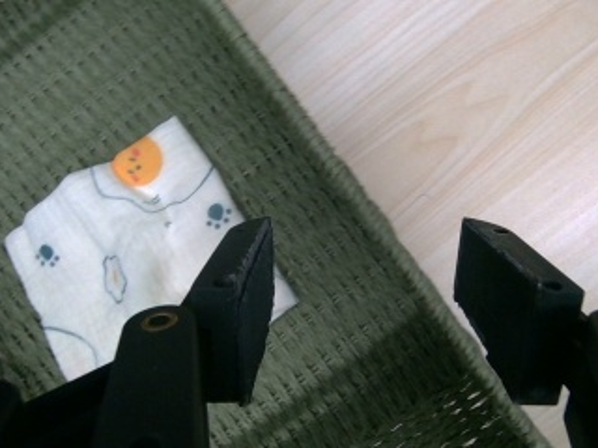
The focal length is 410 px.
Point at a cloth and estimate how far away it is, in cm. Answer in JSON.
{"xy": [111, 245], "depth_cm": 24.8}
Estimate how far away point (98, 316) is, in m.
0.255
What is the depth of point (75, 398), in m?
0.061
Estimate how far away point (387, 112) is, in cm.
26.3
